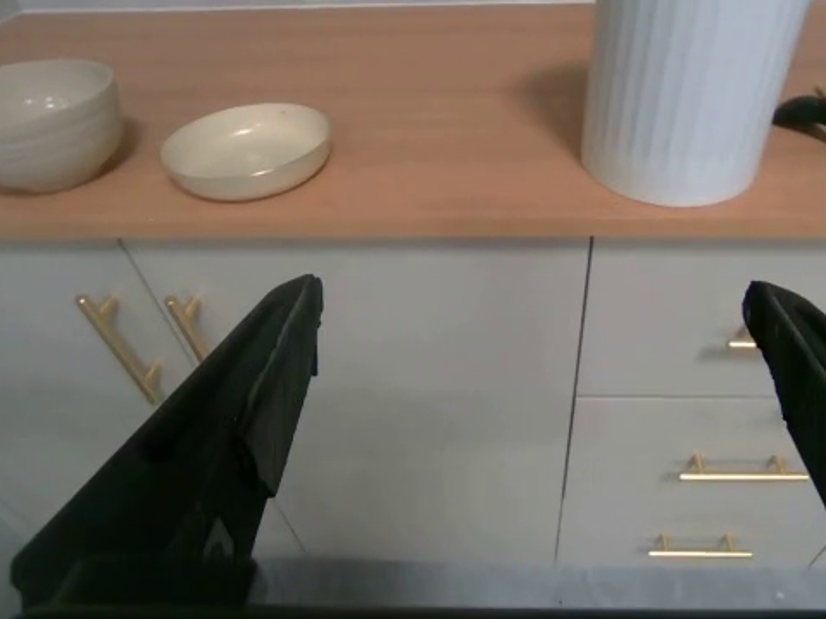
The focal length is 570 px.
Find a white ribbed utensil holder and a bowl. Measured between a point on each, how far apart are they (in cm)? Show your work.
White ribbed utensil holder: at (692, 54), depth ~ 35.0 cm
Bowl: at (247, 152), depth ~ 48.1 cm
Difference in the image plane ~ 33.7 cm
Depth difference = 48.1 - 35.0 = 13.1 cm
Straight-line distance = sqrt(difference in the image plane**2 + depth difference**2) = sqrt(33.7**2 + 13.1**2) = 36.2 cm
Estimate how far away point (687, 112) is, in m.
0.377
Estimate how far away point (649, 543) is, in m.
0.872
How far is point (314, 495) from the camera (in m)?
0.801
